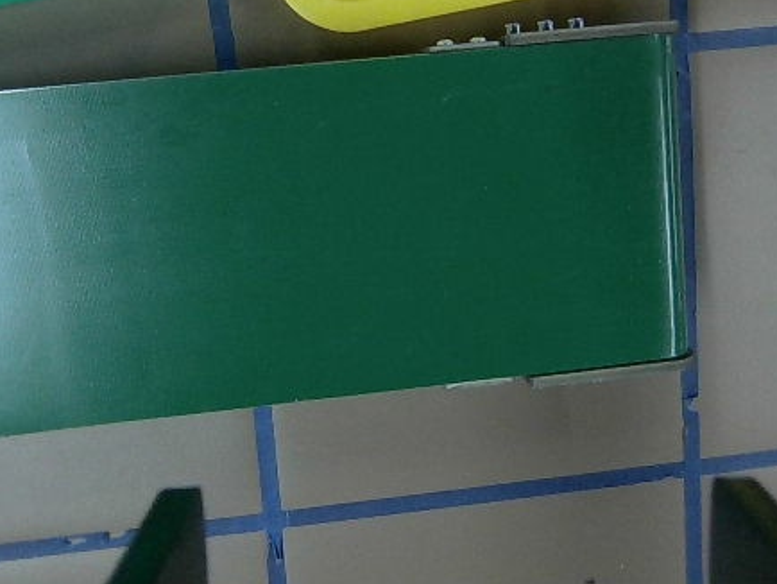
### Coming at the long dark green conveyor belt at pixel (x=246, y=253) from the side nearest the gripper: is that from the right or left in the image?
right

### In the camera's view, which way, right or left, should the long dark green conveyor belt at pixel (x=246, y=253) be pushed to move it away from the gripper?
left

